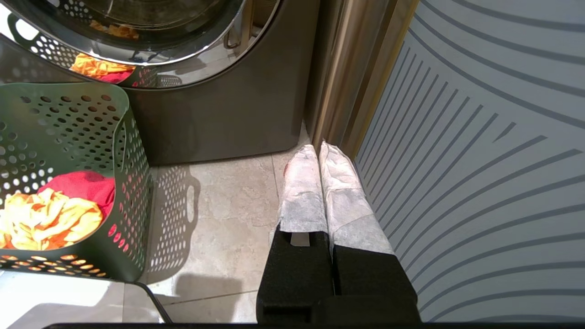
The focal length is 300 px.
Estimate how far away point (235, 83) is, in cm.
67.5
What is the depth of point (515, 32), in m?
0.149
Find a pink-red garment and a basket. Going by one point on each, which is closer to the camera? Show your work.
Pink-red garment: pixel (114, 78), depth ≈ 60.5 cm
Basket: pixel (67, 124), depth ≈ 67.3 cm
Comparison: 60.5 < 67.3
Closer to the camera: pink-red garment
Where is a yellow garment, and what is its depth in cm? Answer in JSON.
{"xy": [47, 220], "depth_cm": 57.7}
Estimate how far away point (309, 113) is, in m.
0.842
